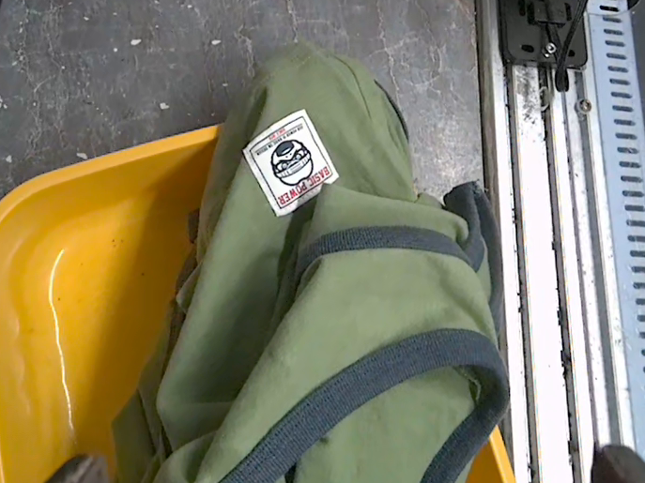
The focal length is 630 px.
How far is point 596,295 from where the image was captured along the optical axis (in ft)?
1.51

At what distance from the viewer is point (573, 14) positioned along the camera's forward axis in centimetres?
48.3

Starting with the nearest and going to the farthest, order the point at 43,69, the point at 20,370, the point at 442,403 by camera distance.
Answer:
1. the point at 442,403
2. the point at 20,370
3. the point at 43,69

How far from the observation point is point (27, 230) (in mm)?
374

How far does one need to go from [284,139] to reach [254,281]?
0.228ft

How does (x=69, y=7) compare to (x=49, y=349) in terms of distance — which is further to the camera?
(x=69, y=7)

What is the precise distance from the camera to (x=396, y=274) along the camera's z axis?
290 millimetres

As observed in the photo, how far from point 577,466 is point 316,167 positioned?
0.27 metres

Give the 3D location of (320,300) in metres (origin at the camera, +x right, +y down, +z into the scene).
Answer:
(0.000, 0.021, 0.276)

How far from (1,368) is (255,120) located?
0.578ft

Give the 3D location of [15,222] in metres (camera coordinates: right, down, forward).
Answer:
(-0.167, -0.013, 0.356)

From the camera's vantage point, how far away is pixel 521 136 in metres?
0.48

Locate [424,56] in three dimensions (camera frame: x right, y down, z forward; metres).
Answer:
(0.081, -0.138, 0.476)

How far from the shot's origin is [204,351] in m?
0.32

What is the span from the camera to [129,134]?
433mm

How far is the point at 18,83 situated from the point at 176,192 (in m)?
0.13

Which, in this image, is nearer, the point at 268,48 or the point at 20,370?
the point at 20,370

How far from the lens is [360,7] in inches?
18.73

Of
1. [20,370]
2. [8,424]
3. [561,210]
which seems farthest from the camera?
[561,210]

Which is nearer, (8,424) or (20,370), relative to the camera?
(8,424)

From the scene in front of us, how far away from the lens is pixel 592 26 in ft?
1.64

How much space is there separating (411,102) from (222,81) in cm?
14.2

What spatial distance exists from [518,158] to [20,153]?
35.3 centimetres
